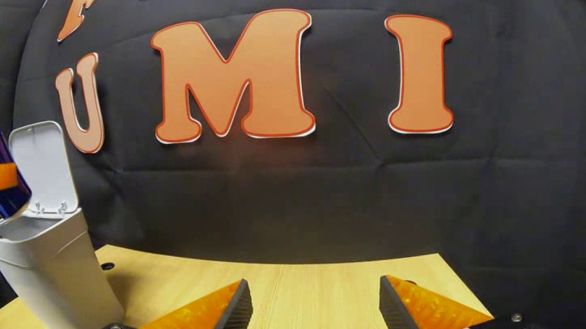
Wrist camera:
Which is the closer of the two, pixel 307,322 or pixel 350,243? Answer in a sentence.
Of pixel 307,322 and pixel 350,243, the shallower in depth is pixel 307,322.
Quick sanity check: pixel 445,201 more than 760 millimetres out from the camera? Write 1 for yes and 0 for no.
0
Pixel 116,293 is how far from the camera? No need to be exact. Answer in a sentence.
The camera sees pixel 116,293 at a depth of 441 millimetres.
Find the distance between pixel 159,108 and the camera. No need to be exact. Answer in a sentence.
Judging by eye, pixel 159,108 is 528 millimetres from the camera.
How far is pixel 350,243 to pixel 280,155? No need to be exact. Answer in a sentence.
Pixel 280,155 lies at a distance from pixel 350,243 of about 294 millimetres.
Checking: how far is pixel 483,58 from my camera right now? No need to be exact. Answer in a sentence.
The z-distance from the camera to pixel 483,58 is 434 millimetres.
